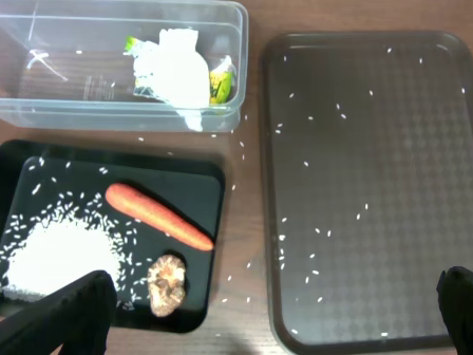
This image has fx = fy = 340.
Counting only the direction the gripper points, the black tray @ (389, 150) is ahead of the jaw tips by 13.4 in.
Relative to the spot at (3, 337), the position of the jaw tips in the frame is higher.
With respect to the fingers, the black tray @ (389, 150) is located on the right.
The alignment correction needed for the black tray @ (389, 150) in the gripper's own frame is 5.7 in right and 4.2 in down.
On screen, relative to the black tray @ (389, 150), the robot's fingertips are lower.
